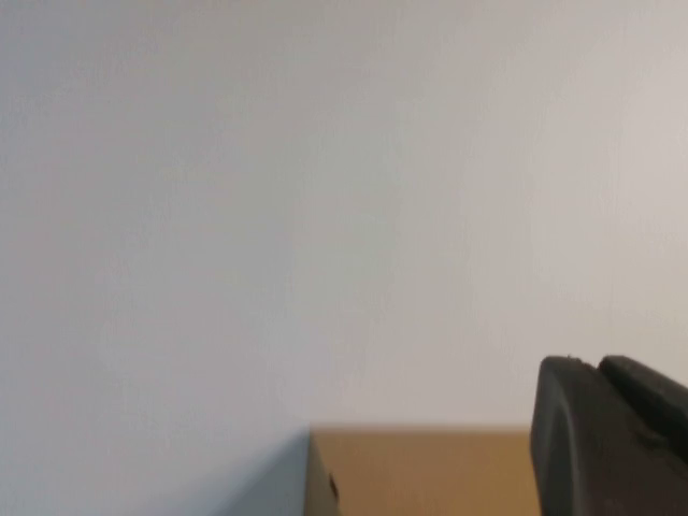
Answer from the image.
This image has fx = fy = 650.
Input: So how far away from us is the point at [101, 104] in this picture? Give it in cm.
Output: Roughly 41.6 cm.
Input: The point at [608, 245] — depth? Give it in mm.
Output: The depth is 508 mm.
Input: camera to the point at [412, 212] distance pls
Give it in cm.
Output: Close to 46.7 cm.
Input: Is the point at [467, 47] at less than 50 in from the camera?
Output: Yes
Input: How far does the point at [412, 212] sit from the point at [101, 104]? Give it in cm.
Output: About 21.7 cm apart.
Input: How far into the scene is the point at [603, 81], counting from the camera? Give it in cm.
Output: Roughly 49.5 cm from the viewpoint.
